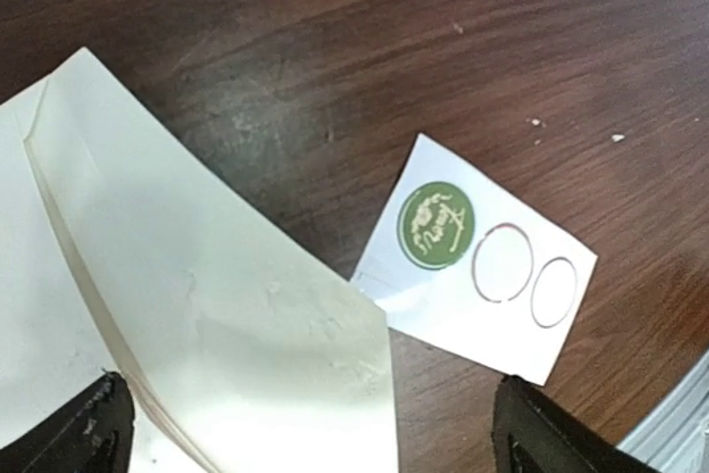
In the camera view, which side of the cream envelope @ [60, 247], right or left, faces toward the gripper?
right
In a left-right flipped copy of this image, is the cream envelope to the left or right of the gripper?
right
